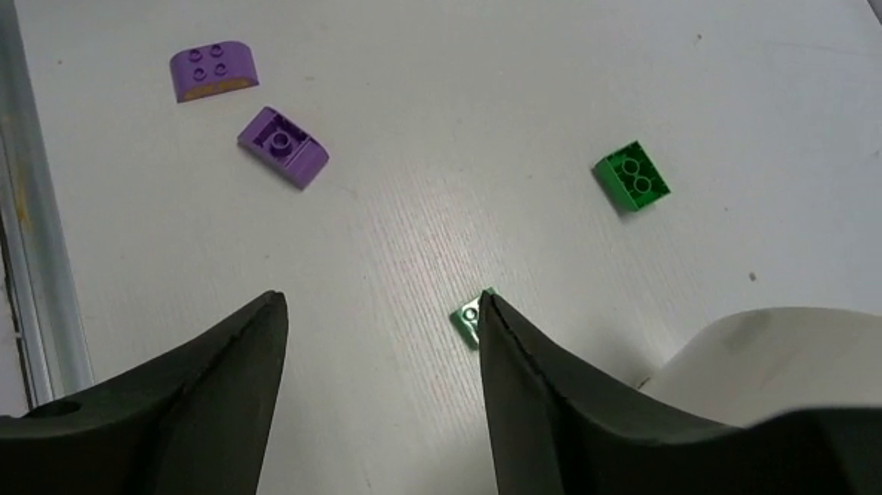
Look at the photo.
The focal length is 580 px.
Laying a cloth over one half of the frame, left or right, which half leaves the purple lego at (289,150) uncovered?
Right

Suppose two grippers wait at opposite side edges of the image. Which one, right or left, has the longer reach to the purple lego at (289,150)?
Right

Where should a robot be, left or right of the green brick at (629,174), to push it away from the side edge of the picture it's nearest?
Right

